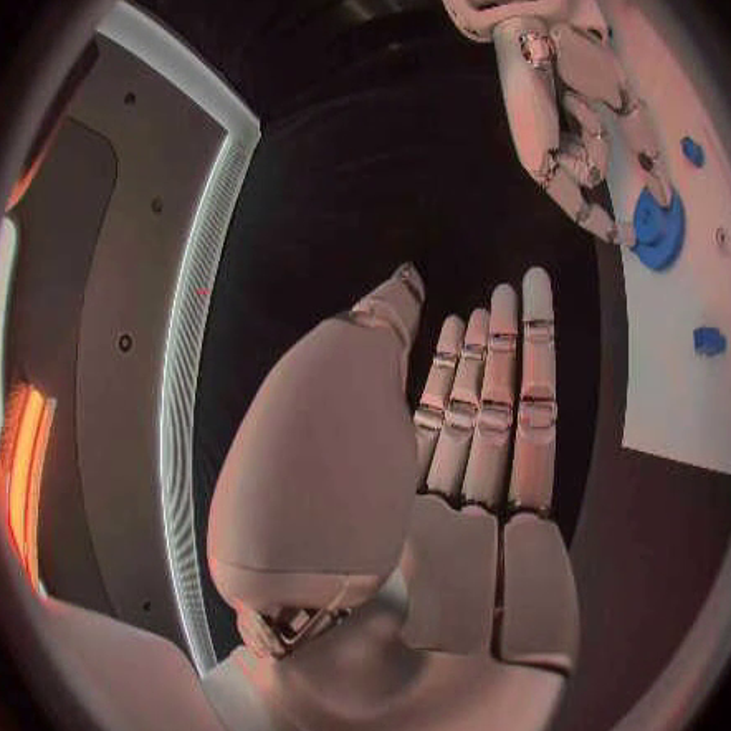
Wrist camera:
1. Say the depth of the point at column 215, row 280. Use a full sentence.
The range from the camera to the point at column 215, row 280 is 1076 millimetres.
2. Judging from the image, how far is the point at column 197, row 245 from the point at column 260, row 184? Use a full sentence.
The point at column 260, row 184 lies at a distance from the point at column 197, row 245 of about 436 millimetres.
3. Farther one, the point at column 458, row 159 or the point at column 245, row 138? Use a full sentence.
Out of the point at column 458, row 159 and the point at column 245, row 138, the one further from the camera is the point at column 245, row 138.
